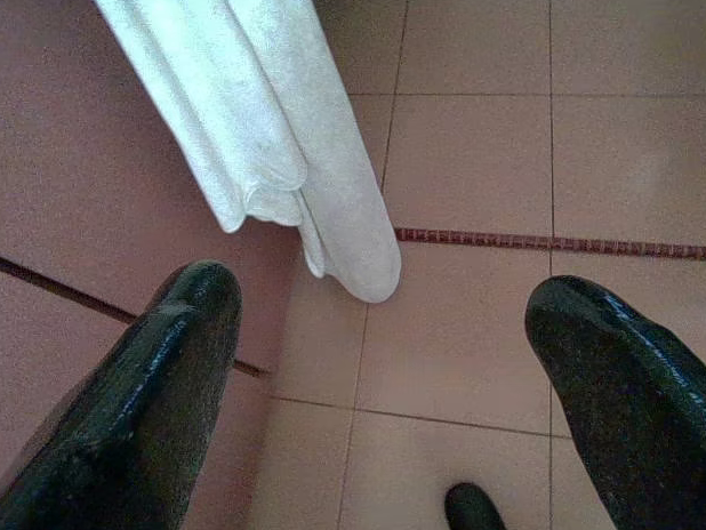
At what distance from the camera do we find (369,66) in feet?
2.911

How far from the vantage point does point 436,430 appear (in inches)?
27.25

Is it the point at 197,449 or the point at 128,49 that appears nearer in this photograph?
the point at 197,449

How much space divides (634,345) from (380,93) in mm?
868

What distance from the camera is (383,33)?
905mm

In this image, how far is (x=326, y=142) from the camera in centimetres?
40.2

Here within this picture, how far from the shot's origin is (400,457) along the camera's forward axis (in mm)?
690

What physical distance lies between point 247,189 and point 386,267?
1.099 ft

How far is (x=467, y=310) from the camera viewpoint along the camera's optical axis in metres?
0.729

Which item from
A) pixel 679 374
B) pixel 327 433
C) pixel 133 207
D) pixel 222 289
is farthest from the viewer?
pixel 327 433

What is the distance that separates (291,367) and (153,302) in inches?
27.34

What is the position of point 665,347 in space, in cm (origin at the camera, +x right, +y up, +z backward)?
(4.6, -1.2, -6.7)

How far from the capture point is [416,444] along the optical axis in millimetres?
691

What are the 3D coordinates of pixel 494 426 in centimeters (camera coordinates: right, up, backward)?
(20.7, -23.8, -67.8)

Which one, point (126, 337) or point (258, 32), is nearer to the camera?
point (126, 337)

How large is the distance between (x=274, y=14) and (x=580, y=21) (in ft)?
2.593

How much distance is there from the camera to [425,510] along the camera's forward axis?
0.663 meters

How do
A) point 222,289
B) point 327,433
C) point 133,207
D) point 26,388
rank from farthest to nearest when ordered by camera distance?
point 327,433 → point 133,207 → point 26,388 → point 222,289

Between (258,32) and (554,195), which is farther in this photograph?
(554,195)

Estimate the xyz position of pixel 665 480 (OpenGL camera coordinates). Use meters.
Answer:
(0.043, -0.030, -0.063)

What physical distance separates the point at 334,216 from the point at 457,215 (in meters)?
0.325

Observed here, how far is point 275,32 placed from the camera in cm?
30.4

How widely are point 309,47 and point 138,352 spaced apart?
1.019ft
